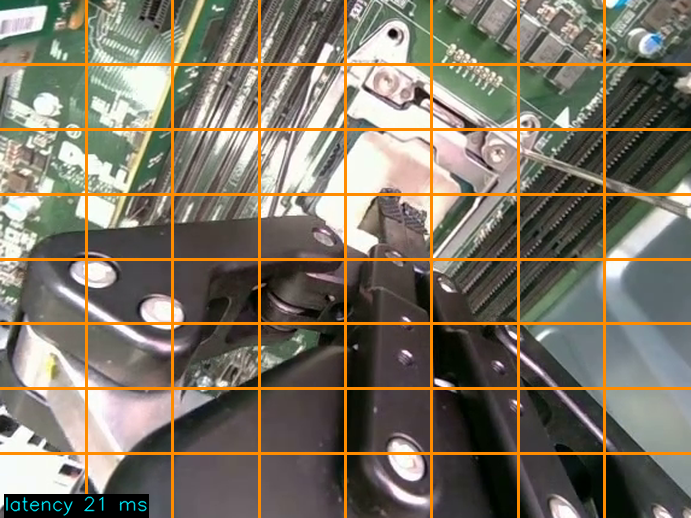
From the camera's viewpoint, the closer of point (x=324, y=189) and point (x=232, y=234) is point (x=232, y=234).
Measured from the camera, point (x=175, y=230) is 9 cm away.
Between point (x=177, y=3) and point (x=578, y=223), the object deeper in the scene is point (x=578, y=223).
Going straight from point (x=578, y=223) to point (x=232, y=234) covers 14 cm.
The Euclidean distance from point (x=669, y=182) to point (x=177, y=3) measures 18 cm.
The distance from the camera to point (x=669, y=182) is 17 cm.
